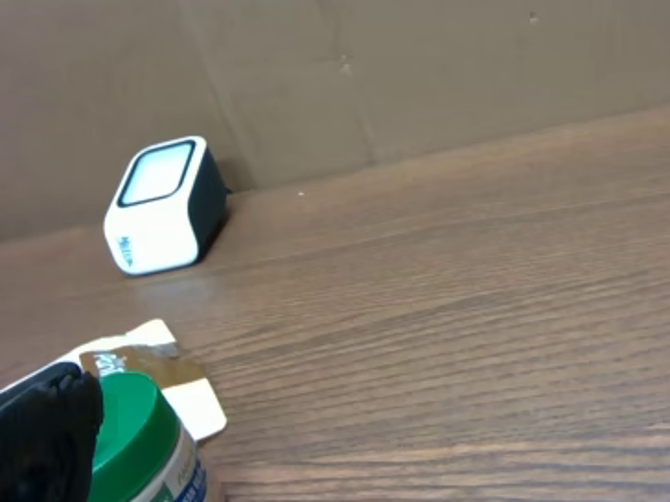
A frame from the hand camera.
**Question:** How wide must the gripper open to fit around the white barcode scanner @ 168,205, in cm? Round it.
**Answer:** 12 cm.

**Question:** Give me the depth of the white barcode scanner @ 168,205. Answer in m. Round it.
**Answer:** 0.55 m.

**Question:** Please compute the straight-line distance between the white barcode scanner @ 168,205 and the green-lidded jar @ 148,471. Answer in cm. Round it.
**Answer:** 33 cm.

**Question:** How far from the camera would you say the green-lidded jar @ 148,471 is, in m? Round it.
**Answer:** 0.25 m.

